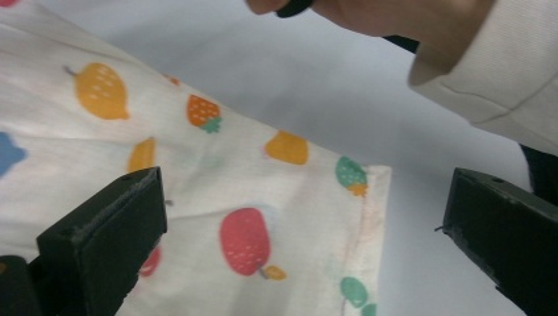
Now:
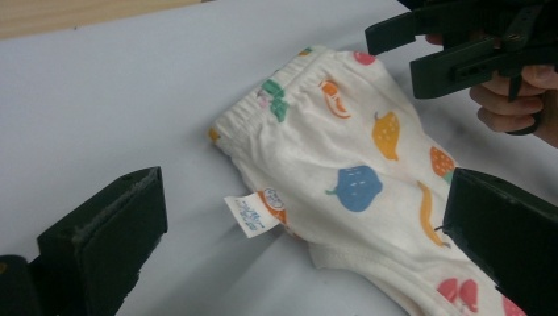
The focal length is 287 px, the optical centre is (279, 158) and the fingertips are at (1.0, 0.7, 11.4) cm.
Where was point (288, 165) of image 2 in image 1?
out of view
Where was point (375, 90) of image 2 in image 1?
[40, 37]
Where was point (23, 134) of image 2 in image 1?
out of view
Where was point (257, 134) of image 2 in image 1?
out of view
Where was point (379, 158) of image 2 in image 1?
[80, 122]
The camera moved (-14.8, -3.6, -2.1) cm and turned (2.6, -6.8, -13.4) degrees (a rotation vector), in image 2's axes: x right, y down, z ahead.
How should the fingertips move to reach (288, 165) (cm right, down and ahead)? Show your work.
Match in image 1: out of view, so can't triangulate
Estimated depth ≈ 14.7 cm
Right of the camera = (x - centre x) · depth / focal length = (288 - 279) · 14.7 / 287 = 0.5 cm
Down from the camera = (y - centre y) · depth / focal length = (165 - 158) · 14.7 / 287 = 0.4 cm
From the fingertips = (right, down, depth) - fingertips = (0.5, 0.4, 14.7) - (1.0, 0.7, 11.4) = (-0.5, -0.3, 3.3) cm
If I closed now, would that point be between the fingertips? no
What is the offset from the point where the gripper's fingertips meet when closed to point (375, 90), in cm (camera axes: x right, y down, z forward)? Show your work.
Match in image 1: (40, 37)
Lens distortion: small
With the camera's turn undone = (40, 37) rotated by (-2.6, 6.8, 13.4) degrees = (125, 18)
Shift in x = 125 - 375 = -250 px
Pixels from centre = 125 - 279 = -154 px
Depth = (focal length · move right - pixels from centre · move ahead) / shift = (287 · (-14.8) - (-154) · (-2.1)) / (-250) = (-4247.6 - 323.4) / (-250) = -4571 / (-250) = 18.3 cm
Right of the camera = (x - centre x) · depth / focal length = (375 - 279) · 18.3 / 287 = 6.1 cm
Down from the camera = (y - centre y) · depth / focal length = (90 - 158) · 18.3 / 287 = -4.3 cm
From the fingertips = (right, down, depth) - fingertips = (6.1, -4.3, 18.3) - (1.0, 0.7, 11.4) = (5.1, -5.0, 6.9) cm
If I closed now, would that point be between the fingertips? no
